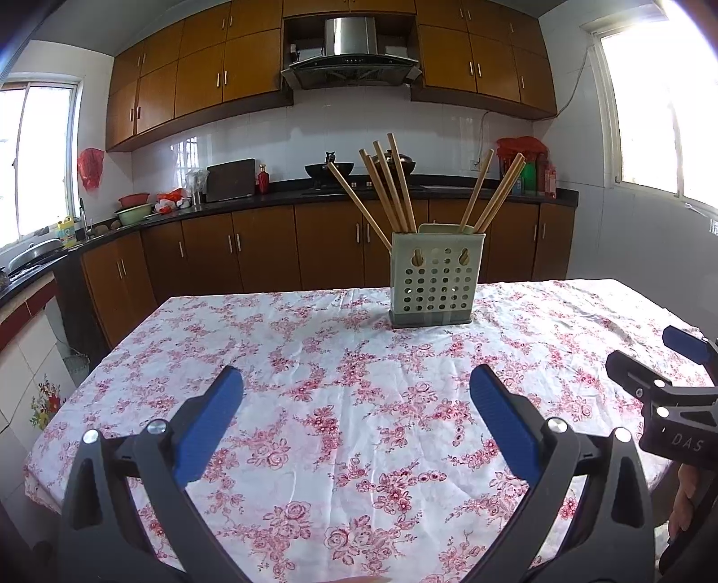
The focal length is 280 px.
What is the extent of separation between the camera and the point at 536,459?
0.057 meters

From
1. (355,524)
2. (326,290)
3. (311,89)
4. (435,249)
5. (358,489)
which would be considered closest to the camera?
(355,524)

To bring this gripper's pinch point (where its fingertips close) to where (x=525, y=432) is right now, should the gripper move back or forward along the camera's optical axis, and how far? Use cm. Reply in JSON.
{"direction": "back", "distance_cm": 6.4}

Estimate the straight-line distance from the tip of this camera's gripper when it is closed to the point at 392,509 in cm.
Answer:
12.9

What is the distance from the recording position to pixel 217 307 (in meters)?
0.472

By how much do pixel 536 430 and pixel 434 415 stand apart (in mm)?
192

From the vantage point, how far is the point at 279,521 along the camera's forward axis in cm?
14.2

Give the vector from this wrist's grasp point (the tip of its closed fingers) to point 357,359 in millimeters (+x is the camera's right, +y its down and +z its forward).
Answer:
(0, 47, 201)

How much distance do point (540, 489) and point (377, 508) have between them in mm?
161

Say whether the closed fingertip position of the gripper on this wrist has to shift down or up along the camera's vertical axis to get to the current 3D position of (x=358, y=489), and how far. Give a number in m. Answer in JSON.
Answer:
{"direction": "down", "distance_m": 0.116}

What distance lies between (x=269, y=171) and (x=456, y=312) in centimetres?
189.8

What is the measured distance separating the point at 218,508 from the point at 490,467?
222mm

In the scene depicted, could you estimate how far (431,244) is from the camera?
0.347 metres

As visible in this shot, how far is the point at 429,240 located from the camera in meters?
0.344

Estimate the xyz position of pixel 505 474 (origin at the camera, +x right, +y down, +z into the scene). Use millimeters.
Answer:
(123, 151, 167)

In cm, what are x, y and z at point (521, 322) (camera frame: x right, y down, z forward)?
(26.9, 4.8, 39.4)

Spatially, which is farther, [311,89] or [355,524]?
[311,89]

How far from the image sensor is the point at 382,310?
450mm

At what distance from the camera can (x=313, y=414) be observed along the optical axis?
25.0 cm

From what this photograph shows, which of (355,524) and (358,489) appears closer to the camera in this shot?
(355,524)

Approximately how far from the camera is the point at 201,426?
73 millimetres

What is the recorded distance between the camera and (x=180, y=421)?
2.74 inches

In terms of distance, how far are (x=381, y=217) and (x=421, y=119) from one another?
0.989 metres

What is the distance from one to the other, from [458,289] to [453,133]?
193.9 cm

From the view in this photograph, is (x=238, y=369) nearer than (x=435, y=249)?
Yes

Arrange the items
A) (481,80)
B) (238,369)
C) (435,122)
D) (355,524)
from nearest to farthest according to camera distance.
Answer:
1. (355,524)
2. (238,369)
3. (481,80)
4. (435,122)

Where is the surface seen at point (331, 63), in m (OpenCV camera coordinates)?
(-0.153, -1.350, 1.197)
